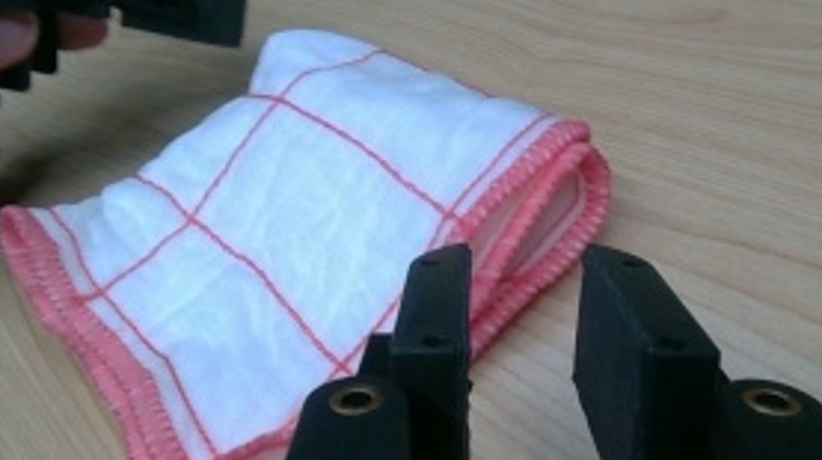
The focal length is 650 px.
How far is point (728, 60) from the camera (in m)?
0.216
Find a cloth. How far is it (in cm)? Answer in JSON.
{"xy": [212, 280], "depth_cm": 18.7}
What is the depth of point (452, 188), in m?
0.162
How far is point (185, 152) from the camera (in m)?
0.211
